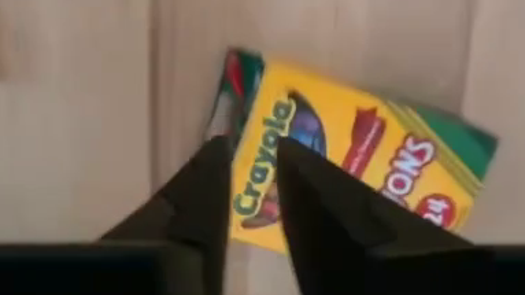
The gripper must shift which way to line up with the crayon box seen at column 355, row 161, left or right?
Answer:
Right, judging by the image.
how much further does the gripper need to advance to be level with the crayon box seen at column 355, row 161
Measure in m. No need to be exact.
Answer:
Still 0.05 m.
